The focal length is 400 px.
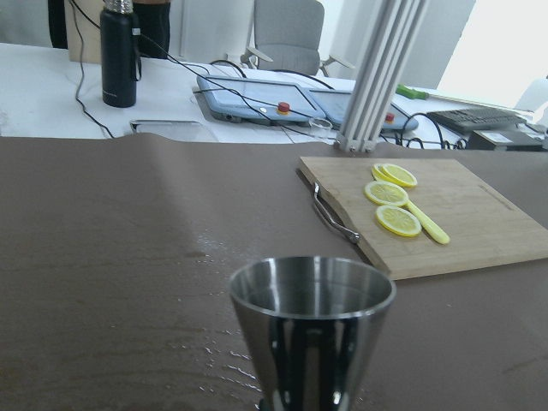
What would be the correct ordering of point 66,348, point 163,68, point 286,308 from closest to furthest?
point 286,308
point 66,348
point 163,68

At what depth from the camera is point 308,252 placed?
0.448 meters

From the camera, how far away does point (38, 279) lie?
33.7 centimetres

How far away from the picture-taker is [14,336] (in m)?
0.292

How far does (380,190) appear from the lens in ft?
1.807

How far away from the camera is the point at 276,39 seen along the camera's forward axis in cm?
215.6

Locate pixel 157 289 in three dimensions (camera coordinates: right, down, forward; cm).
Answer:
(-10.5, 7.4, 35.7)

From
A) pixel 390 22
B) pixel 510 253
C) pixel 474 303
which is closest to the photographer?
pixel 474 303

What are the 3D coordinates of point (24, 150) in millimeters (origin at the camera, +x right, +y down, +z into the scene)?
(-303, -70, 480)

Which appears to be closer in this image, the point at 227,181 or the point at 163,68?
the point at 227,181

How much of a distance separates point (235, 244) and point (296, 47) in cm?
203.6

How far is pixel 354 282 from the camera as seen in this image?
18.5 cm

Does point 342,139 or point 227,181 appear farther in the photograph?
point 342,139

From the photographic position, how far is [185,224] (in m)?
0.438

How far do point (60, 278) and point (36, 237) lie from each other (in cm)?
6.0

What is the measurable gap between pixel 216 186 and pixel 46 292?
0.777 ft

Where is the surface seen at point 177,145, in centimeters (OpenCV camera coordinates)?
(-13.9, -9.0, 57.2)

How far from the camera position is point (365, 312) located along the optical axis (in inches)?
5.81

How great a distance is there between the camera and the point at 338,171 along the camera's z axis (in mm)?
584

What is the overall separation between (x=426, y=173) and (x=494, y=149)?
0.505 m

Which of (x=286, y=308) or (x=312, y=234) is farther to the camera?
(x=312, y=234)

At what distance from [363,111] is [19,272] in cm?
51.5

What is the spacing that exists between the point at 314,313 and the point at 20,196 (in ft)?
1.209
